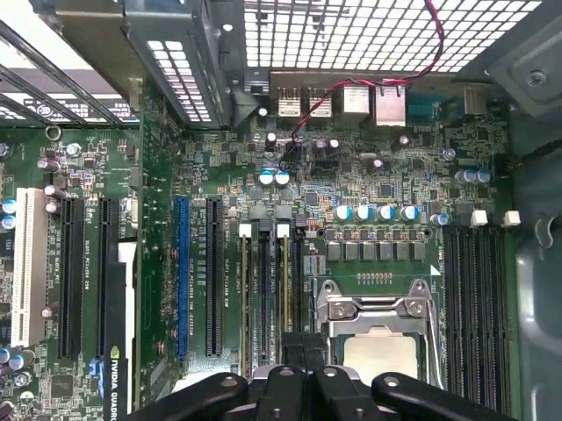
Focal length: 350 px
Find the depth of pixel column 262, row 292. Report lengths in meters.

0.203 meters.

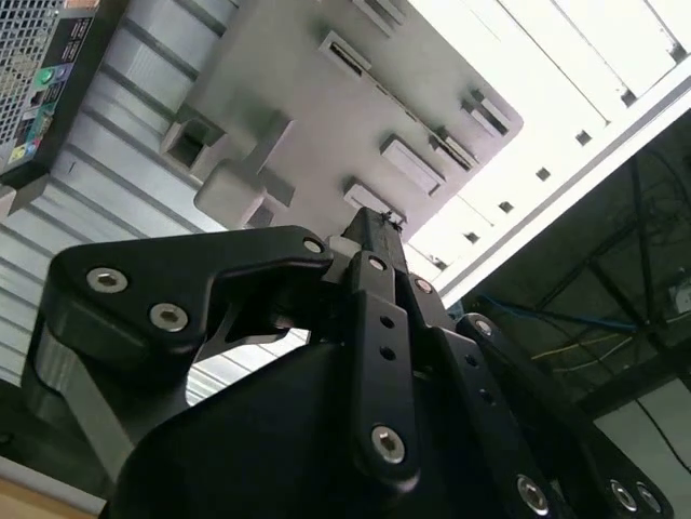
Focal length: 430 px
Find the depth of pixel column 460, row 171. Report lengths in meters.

0.349 meters.

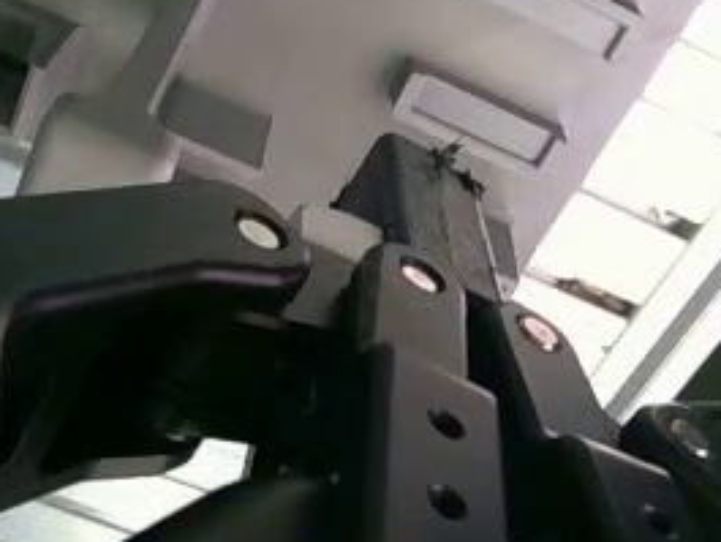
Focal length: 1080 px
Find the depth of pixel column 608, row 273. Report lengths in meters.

0.408 meters.

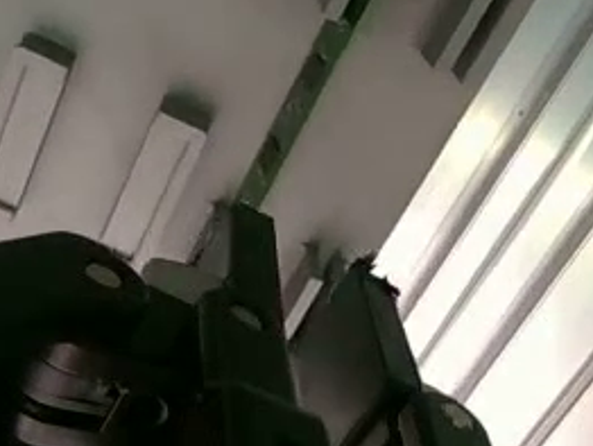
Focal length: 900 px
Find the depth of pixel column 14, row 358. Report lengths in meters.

0.098 meters.

